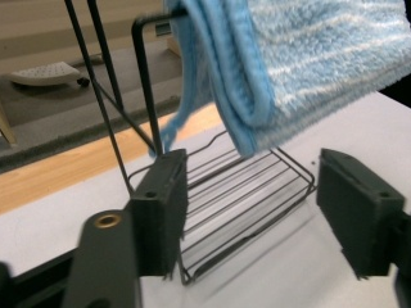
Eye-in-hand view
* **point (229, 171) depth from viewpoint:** 0.410 metres.
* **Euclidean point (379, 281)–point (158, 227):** 0.323 metres.
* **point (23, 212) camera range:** 0.356 metres.
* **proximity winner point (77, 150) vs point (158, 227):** Point (158, 227).
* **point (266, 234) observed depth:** 0.336 metres.
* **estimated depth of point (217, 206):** 0.366 metres.
